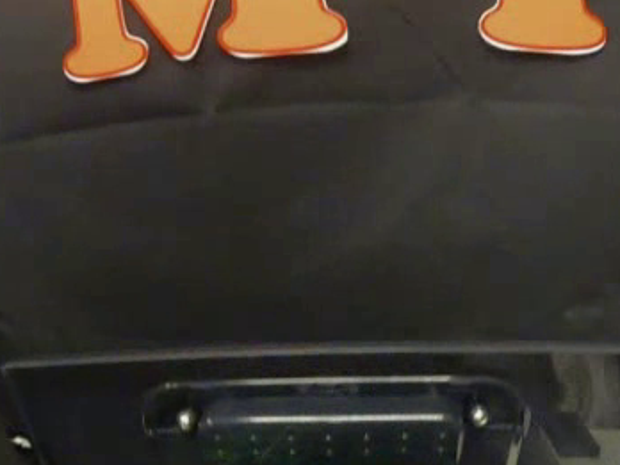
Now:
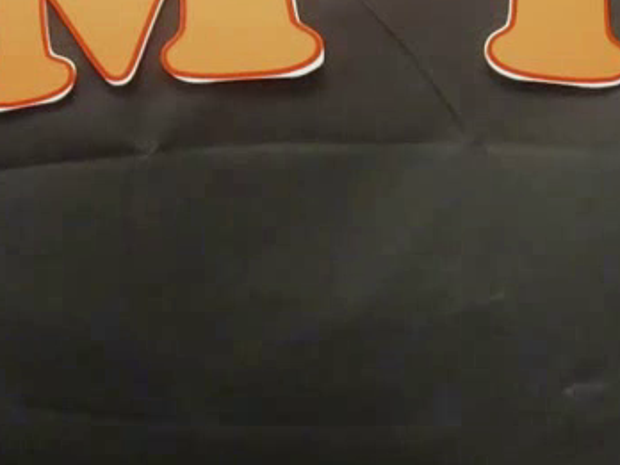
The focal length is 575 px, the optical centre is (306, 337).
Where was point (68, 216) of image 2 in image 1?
[143, 166]
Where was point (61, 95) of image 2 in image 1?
[136, 68]
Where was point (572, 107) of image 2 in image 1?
[556, 71]
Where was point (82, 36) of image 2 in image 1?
[152, 21]
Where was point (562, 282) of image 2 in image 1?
[555, 218]
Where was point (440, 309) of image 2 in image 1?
[452, 239]
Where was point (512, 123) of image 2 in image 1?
[505, 85]
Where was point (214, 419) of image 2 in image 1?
[264, 338]
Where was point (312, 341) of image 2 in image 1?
[346, 267]
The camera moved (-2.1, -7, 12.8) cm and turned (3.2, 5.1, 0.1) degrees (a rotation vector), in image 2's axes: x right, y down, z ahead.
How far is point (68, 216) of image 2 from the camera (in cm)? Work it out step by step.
Match in image 1: (143, 166)
Lens distortion: too large to triangulate
Depth ≈ 57.8 cm
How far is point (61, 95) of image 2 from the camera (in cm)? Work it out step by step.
Match in image 1: (136, 68)
Lens distortion: too large to triangulate
Depth ≈ 49.9 cm
